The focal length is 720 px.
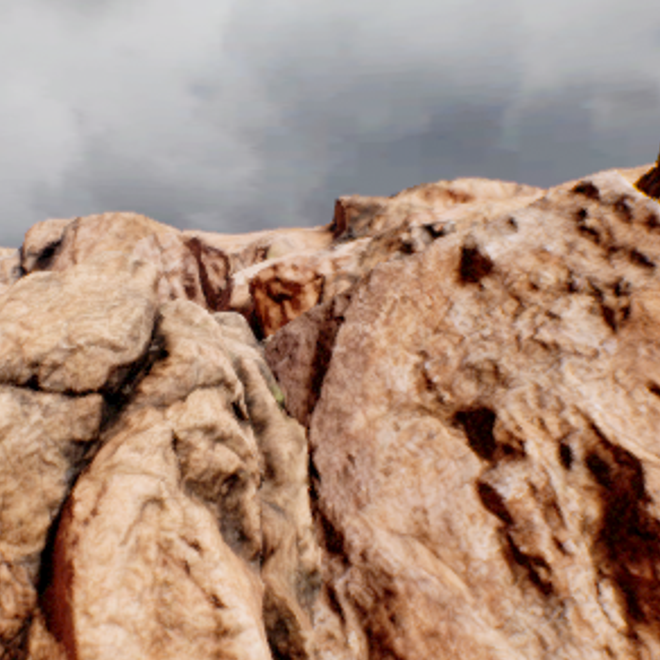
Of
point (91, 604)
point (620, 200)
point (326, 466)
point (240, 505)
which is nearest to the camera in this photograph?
point (91, 604)

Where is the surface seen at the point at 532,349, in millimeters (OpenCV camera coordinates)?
(2407, 245, 9419)

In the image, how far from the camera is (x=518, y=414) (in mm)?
8816

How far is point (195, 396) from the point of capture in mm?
7934

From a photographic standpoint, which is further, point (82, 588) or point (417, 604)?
point (417, 604)

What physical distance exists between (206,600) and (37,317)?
166 inches

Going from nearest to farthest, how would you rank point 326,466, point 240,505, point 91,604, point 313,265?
point 91,604
point 240,505
point 326,466
point 313,265

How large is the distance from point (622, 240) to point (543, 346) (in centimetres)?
183

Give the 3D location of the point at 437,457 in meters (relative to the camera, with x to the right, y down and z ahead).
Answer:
(1.22, 1.55, 9.04)

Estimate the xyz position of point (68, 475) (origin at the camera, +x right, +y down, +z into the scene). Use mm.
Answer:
(-2979, 1662, 7842)

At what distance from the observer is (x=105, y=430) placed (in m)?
7.99

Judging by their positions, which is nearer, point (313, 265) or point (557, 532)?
point (557, 532)

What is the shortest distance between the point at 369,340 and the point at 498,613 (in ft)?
12.4

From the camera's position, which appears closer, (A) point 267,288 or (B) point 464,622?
(B) point 464,622

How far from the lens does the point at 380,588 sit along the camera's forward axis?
8441mm

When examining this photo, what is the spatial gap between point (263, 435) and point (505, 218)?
15.2 feet

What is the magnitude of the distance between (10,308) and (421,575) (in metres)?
5.95

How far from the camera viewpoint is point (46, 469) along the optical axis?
7.82 metres

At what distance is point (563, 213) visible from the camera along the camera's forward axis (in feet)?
34.9

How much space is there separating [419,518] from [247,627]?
3119 millimetres

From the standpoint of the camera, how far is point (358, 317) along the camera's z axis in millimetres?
10386

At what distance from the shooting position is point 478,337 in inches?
388

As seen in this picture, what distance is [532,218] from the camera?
10689 mm
